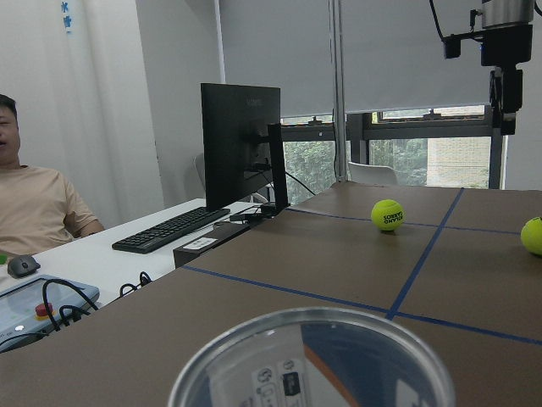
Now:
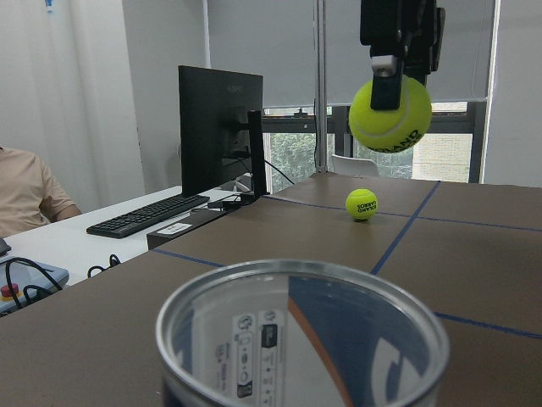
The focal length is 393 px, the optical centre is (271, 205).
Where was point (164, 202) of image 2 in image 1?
[186, 215]
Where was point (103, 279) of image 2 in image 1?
[136, 299]
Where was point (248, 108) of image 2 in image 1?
[268, 121]
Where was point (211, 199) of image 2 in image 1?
[231, 211]
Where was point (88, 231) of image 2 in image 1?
[114, 246]
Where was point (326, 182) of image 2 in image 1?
[347, 192]
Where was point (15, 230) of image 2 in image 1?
[42, 246]
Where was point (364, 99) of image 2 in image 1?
moved
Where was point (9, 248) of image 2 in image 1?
[39, 266]
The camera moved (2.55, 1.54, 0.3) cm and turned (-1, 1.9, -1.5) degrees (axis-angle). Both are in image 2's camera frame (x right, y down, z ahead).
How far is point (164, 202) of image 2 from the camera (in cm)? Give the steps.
In image 1: (186, 215)
Lens distortion: small
Without the rotation = (186, 215) rotated by (1, -1.9, 1.5) degrees = (172, 206)
Disparity in x = 172 - 164 = 8 px, too small to triangulate
Estimated depth: about 133.9 cm
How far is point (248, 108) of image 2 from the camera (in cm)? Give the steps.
In image 1: (268, 121)
Lens distortion: small
Without the rotation = (268, 121) rotated by (1, -1.9, 1.5) degrees = (257, 114)
Disparity in x = 257 - 248 = 9 px, too small to triangulate
Estimated depth: about 117.5 cm
